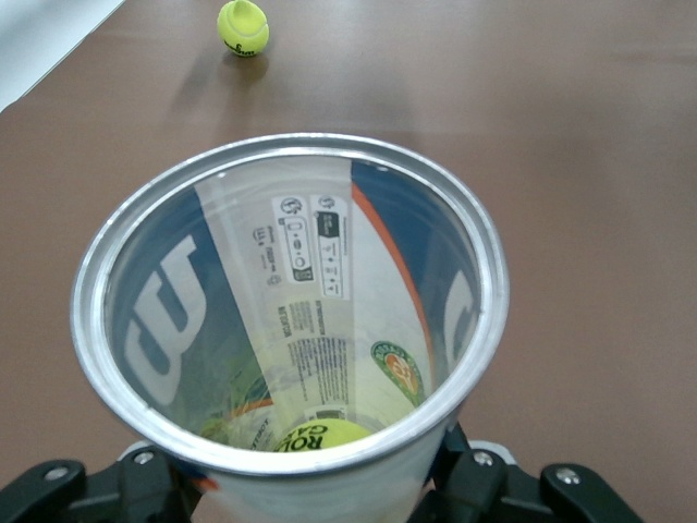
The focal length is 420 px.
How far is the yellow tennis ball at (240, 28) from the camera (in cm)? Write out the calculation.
Physical size ≈ 6.5 cm
Endpoints: (218, 28), (268, 28)
Size in the image = 268 - 218 = 50 px
Depth = focal length * physical size / size in the image = 420 * 6.5 / 50 = 54.6 cm
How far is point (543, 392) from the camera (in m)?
0.27
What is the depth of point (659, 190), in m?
0.41
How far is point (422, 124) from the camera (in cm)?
47.4
